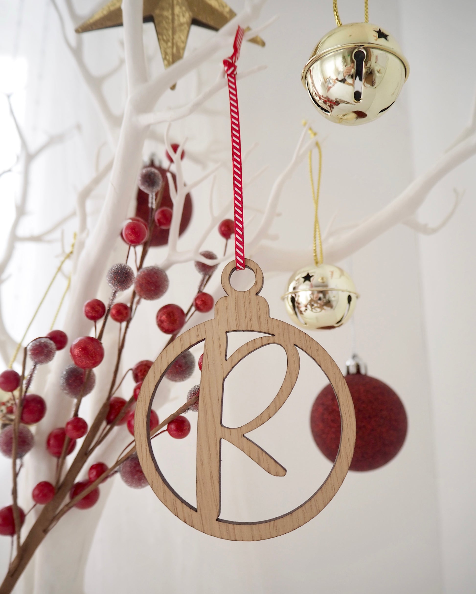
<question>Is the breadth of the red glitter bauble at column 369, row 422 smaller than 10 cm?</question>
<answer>yep</answer>
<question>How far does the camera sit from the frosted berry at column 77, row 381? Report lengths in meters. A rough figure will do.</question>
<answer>0.27 m</answer>
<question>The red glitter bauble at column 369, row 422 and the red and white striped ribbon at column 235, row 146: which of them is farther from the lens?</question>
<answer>the red glitter bauble</answer>
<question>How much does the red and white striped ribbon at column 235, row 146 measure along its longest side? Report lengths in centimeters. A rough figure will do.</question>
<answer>8 cm</answer>
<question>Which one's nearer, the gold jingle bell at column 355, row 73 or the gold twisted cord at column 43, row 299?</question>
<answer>the gold jingle bell</answer>
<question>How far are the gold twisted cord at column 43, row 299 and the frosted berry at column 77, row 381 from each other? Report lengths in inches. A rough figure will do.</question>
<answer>2 in</answer>
